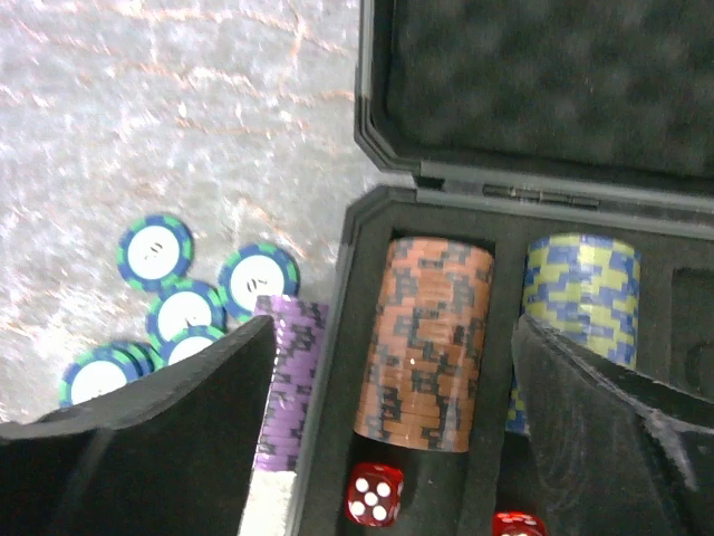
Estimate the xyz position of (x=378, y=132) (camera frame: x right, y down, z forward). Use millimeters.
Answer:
(9, -51, 181)

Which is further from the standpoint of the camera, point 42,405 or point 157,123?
point 157,123

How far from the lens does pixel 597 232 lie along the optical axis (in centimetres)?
17.0

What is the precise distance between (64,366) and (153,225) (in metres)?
0.083

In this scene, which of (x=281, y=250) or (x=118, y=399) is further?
(x=281, y=250)

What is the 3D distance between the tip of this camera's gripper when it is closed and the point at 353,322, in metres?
0.031

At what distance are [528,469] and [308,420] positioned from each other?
83 millimetres

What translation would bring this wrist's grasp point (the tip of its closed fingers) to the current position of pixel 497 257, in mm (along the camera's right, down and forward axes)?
(40, -21, 26)

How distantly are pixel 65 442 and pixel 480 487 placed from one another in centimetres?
13.3

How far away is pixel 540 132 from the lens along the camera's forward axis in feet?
0.594

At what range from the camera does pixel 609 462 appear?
79 millimetres

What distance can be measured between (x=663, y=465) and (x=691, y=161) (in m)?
0.152

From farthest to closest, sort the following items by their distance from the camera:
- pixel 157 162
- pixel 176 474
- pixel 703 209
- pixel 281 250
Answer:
pixel 157 162 > pixel 281 250 > pixel 703 209 > pixel 176 474

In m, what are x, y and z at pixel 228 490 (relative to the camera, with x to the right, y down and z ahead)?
(-0.028, 0.050, 0.110)

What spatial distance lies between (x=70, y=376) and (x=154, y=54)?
181 millimetres

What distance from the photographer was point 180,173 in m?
0.265

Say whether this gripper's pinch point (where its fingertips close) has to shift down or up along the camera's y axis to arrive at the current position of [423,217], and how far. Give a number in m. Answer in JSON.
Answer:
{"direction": "up", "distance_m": 0.037}

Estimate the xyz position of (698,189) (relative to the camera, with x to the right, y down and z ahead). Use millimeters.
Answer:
(127, -29, 167)

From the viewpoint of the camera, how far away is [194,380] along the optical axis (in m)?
0.095

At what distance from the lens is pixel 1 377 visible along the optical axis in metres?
0.258

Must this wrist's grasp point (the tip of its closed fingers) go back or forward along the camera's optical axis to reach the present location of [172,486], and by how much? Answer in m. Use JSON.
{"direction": "back", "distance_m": 0.065}

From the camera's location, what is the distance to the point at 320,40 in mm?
269

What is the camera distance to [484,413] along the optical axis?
161 mm

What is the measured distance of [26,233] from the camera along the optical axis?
27.4 centimetres

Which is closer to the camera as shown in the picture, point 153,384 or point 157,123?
point 153,384

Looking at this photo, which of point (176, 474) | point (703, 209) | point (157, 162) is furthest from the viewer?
point (157, 162)

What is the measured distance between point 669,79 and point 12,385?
325mm
